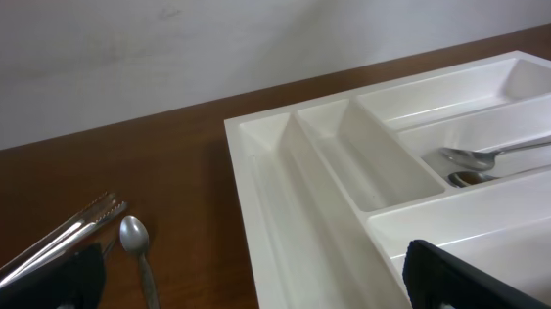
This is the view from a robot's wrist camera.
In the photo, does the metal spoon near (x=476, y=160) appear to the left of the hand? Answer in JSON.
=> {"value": false}
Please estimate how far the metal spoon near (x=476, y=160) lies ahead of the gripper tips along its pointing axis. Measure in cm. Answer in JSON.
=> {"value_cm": 23}
